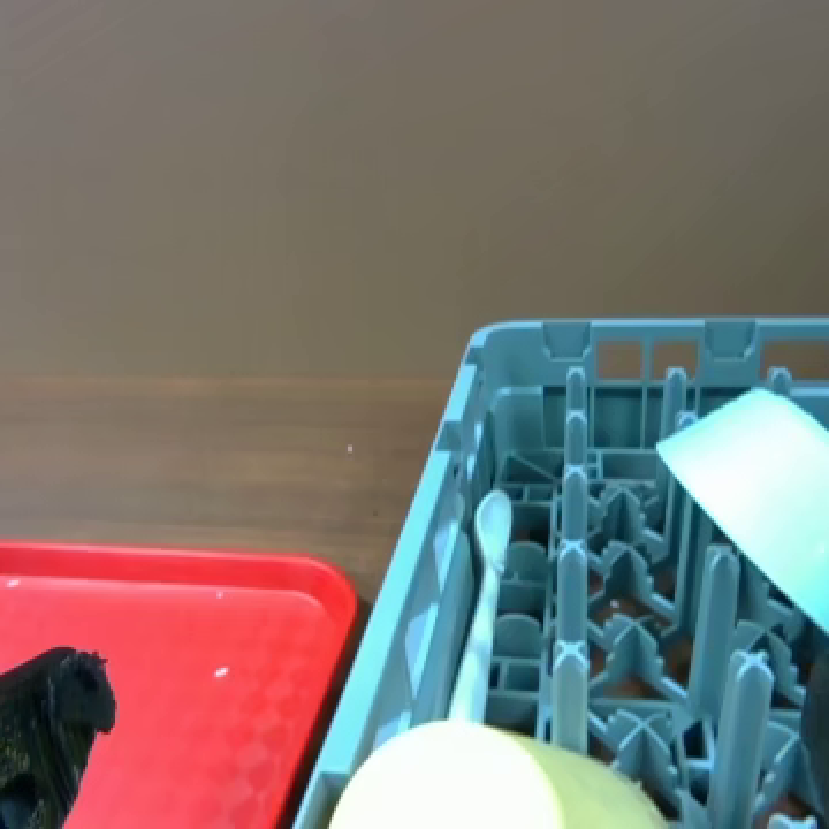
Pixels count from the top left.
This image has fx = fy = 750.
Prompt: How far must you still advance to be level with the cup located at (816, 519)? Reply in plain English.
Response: The gripper's remaining advance to be level with the cup located at (816, 519) is 141mm.

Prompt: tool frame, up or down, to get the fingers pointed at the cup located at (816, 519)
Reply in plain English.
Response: In the gripper's frame, the vertical direction toward the cup located at (816, 519) is down.

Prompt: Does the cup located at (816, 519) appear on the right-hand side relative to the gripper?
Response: Yep

